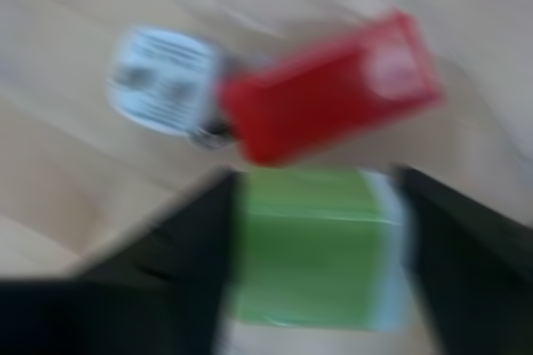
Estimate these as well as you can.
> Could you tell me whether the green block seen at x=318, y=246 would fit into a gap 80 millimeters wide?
yes
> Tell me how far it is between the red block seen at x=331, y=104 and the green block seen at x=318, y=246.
about 41 millimeters
